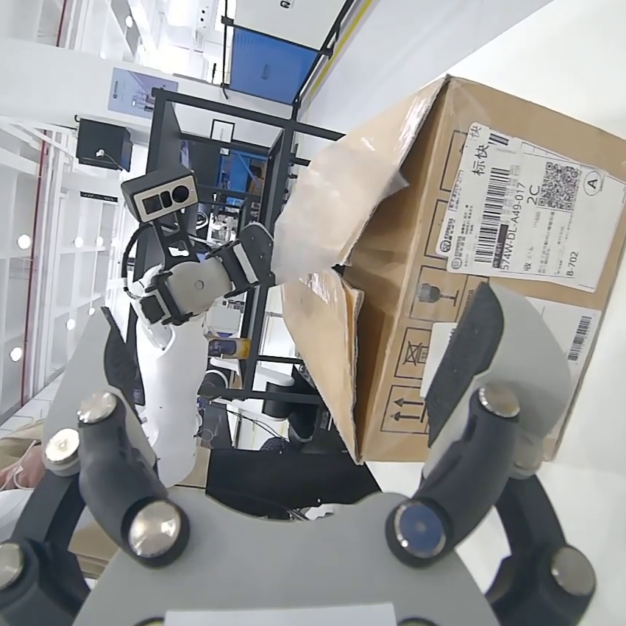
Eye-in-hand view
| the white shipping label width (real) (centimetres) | 8.3 |
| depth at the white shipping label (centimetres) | 21.9 |
